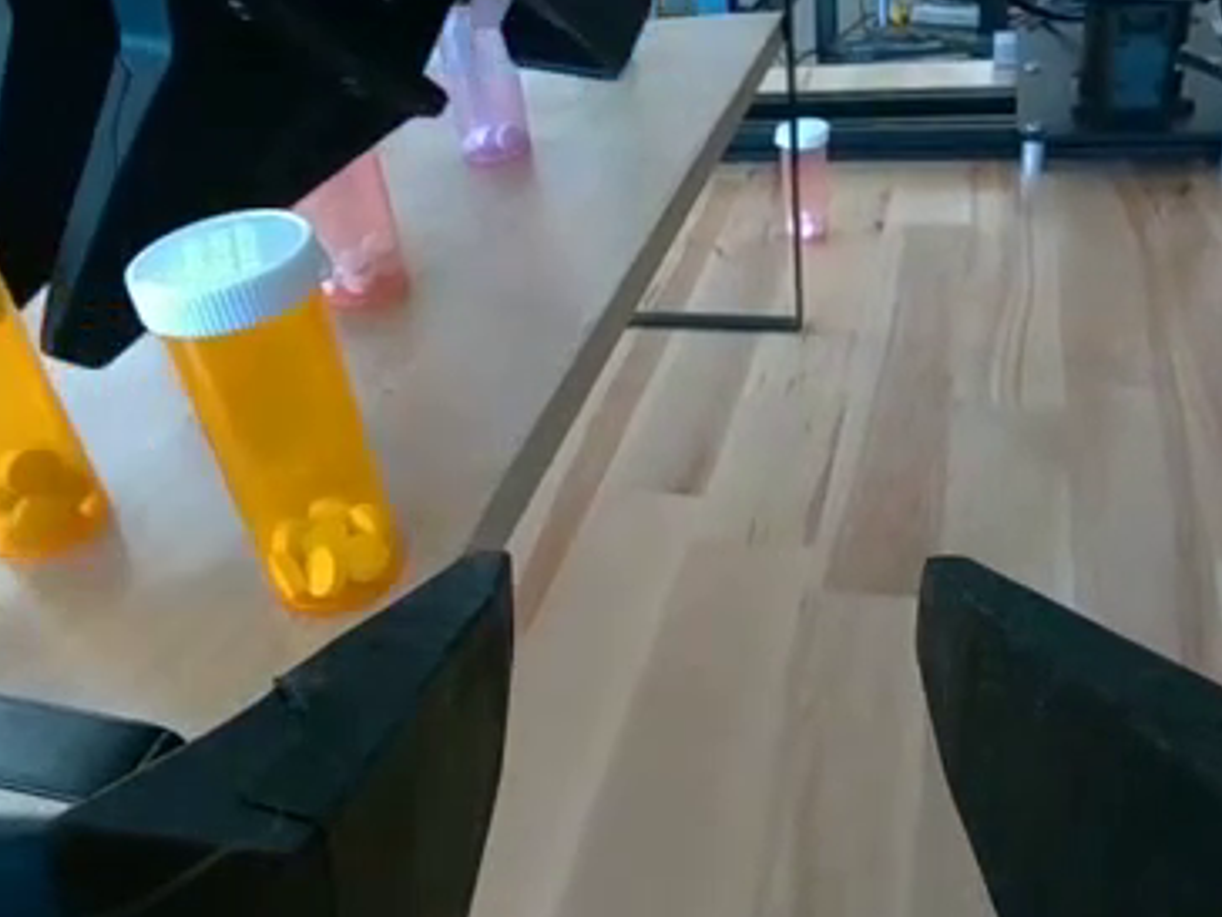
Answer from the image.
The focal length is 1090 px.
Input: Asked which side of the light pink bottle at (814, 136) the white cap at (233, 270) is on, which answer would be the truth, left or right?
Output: left
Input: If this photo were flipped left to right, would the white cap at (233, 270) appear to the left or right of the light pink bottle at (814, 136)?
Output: right
